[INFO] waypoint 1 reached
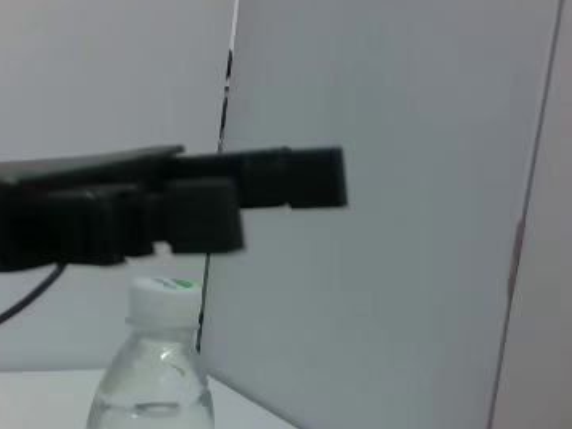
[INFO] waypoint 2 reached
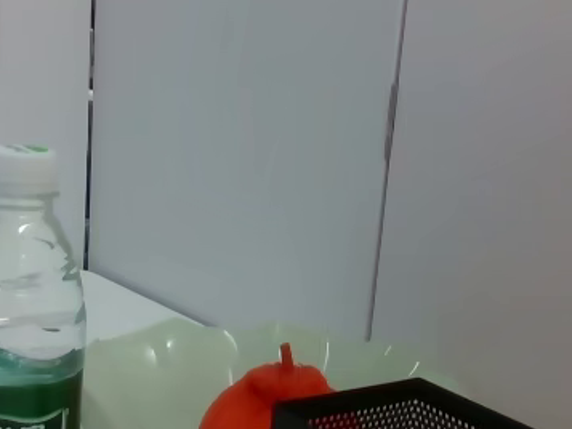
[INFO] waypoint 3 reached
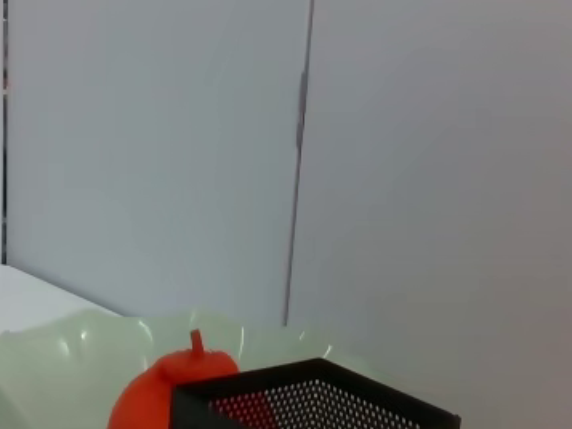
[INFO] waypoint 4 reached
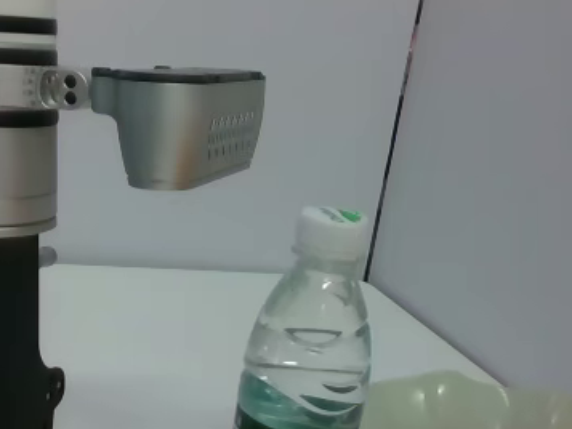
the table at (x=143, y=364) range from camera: 68.0 centimetres
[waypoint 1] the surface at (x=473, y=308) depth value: 65.2 centimetres
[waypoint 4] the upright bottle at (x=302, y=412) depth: 43.1 centimetres
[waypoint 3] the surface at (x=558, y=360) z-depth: 50.2 centimetres
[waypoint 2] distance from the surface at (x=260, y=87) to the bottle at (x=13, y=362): 37.2 centimetres
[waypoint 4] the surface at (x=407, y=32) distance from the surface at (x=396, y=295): 24.7 centimetres
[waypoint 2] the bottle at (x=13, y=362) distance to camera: 40.1 centimetres
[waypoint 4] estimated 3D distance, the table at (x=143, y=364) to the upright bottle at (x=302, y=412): 27.2 centimetres
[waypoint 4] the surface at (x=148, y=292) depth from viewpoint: 83.2 centimetres
